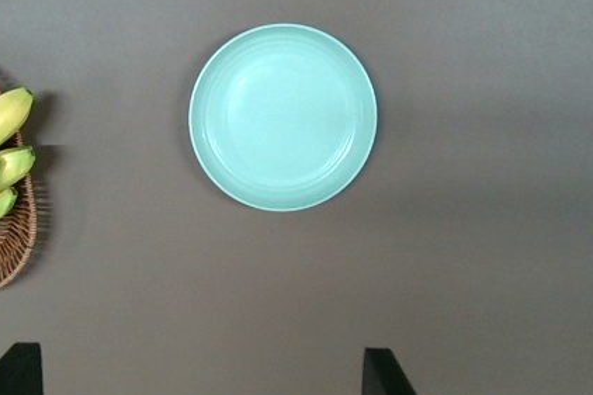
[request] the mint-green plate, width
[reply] About 19.8cm
